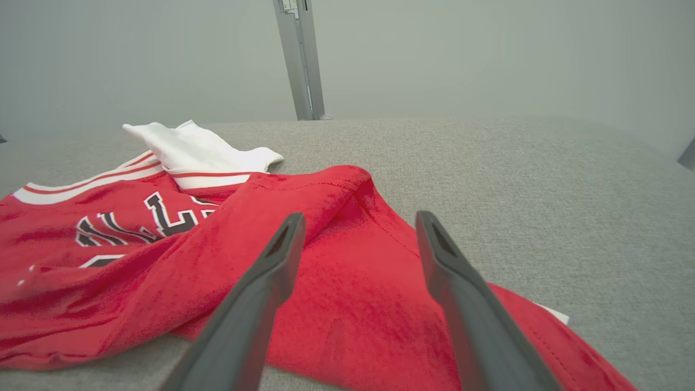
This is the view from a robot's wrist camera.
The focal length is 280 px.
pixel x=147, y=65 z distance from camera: 65 centimeters
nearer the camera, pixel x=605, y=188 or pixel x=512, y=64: pixel x=605, y=188
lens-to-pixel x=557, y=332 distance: 14 centimeters
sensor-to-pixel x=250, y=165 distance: 27 centimeters
